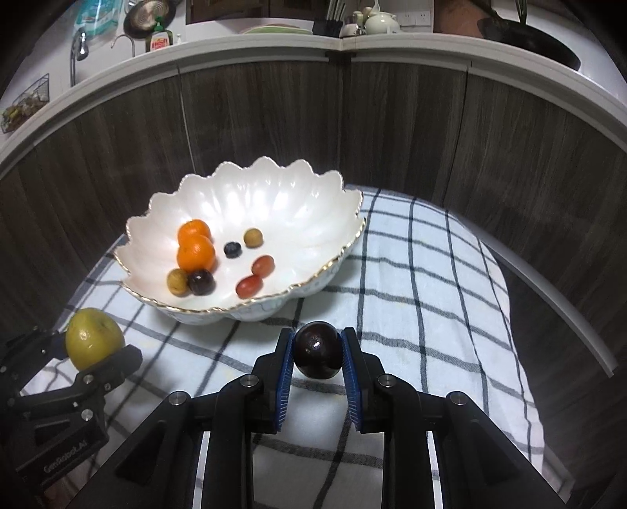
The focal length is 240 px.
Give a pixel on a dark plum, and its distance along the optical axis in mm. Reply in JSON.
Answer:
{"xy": [316, 349], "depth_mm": 104}

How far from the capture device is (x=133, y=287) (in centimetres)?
16.3

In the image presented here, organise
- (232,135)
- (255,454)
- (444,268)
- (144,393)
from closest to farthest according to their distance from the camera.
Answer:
(255,454) < (144,393) < (444,268) < (232,135)

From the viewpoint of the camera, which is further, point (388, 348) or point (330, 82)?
point (330, 82)

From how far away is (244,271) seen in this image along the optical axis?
25.8 cm

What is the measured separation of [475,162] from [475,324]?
1.127 ft

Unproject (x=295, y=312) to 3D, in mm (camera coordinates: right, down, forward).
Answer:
(-20, 40, 226)

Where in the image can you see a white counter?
[392,43]

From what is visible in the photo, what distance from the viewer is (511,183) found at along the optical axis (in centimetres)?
31.2

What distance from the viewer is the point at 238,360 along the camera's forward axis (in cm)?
18.8

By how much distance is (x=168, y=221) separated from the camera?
0.934 feet

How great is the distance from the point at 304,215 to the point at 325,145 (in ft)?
1.504

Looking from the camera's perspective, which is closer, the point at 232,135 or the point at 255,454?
the point at 255,454

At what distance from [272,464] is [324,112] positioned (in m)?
0.751

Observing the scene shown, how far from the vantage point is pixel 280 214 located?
0.335 metres

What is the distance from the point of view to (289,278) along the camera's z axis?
0.812ft

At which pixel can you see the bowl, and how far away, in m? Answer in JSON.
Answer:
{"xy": [314, 212], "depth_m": 0.317}

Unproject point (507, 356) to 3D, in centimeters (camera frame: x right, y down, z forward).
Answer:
(18.4, 8.4, 16.6)

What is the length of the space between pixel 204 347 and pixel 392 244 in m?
0.247

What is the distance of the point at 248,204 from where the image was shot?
0.344 metres

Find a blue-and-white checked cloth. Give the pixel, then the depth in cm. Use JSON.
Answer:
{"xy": [431, 274], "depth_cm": 25.5}
